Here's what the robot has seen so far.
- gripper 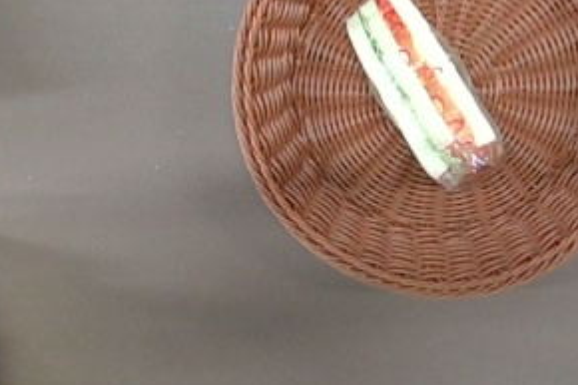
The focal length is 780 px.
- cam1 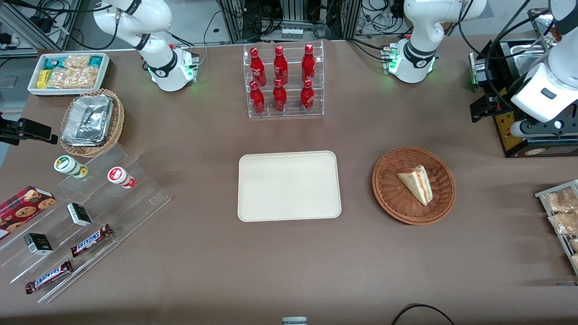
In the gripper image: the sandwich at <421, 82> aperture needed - 0.054 m
